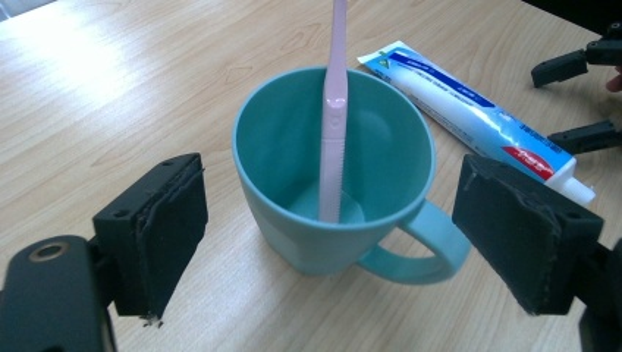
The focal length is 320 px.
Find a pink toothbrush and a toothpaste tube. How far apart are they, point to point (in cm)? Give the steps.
Pink toothbrush: at (335, 81), depth ≈ 15.8 cm
Toothpaste tube: at (489, 129), depth ≈ 24.3 cm
Gap across the image ≈ 12.5 cm
Depth gap = 24.3 - 15.8 = 8.5 cm
Total distance = √(gap across the image² + depth gap²) = √(12.5² + 8.5²) = 15.1 cm
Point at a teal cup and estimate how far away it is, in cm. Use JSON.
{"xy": [389, 162], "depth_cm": 18.0}
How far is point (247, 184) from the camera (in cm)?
12.2
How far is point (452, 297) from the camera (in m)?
0.205
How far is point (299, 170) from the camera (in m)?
0.219
